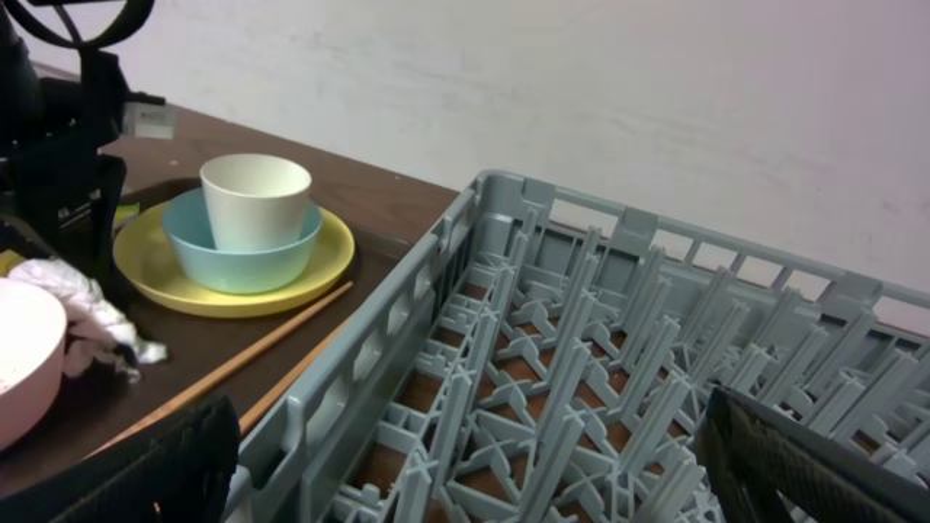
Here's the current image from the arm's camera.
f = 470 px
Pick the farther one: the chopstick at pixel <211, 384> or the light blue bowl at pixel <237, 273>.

The light blue bowl

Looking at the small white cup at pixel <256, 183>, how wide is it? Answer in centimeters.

About 6.9 cm

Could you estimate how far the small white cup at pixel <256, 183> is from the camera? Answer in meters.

About 0.369 m

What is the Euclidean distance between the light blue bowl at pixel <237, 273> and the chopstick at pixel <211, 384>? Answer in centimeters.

About 8.8 cm

